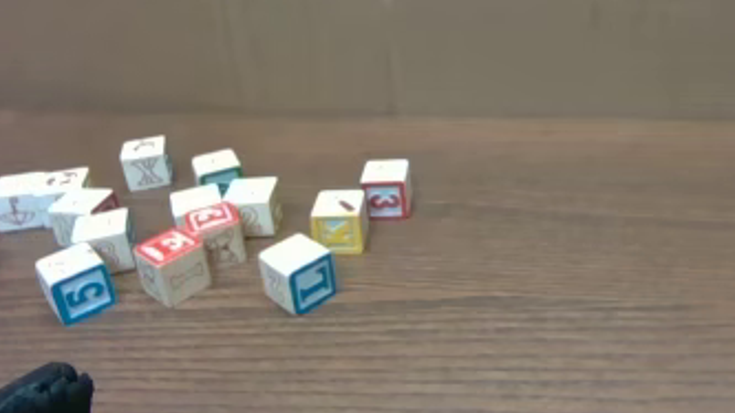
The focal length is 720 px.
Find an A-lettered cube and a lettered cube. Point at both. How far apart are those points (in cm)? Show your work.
A-lettered cube: pixel (76, 286), depth ≈ 40.2 cm
Lettered cube: pixel (171, 257), depth ≈ 40.5 cm
Offset in the image plane ≈ 5.5 cm
Depth offset = 40.5 − 40.2 = 0.3 cm
Distance = √(offset in the image plane² + depth offset²) = √(5.5² + 0.3²) = 5.5 cm
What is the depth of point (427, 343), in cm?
37.5
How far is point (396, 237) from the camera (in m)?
0.470
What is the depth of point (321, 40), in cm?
63.4
